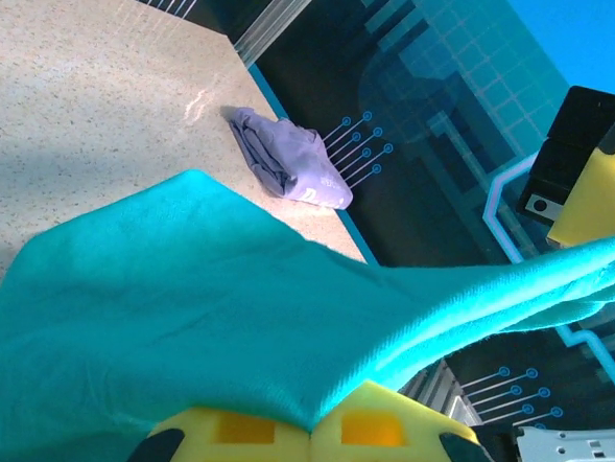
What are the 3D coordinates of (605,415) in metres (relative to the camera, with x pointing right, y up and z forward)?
(0.470, -0.291, 0.634)

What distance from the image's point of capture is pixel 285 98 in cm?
84.0

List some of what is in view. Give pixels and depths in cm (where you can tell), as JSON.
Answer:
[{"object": "garment", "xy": [290, 165], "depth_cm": 59.0}, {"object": "cloth", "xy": [200, 301]}]

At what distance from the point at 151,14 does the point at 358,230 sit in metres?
0.508

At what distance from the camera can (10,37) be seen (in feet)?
1.319

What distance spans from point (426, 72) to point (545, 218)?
57.1 centimetres

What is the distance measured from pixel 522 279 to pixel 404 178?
0.676 meters

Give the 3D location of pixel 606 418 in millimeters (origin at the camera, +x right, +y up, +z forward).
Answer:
(472, -296, 633)

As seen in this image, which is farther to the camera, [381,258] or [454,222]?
[381,258]

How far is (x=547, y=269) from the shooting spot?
0.305 feet

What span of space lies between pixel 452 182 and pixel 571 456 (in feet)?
1.446

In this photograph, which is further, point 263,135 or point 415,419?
point 263,135

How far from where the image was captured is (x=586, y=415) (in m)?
0.646

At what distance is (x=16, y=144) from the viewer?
0.344 metres

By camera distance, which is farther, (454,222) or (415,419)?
(454,222)

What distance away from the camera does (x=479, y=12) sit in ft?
2.129

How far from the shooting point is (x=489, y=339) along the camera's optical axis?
2.311 ft

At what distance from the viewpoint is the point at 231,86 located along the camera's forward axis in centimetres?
70.2
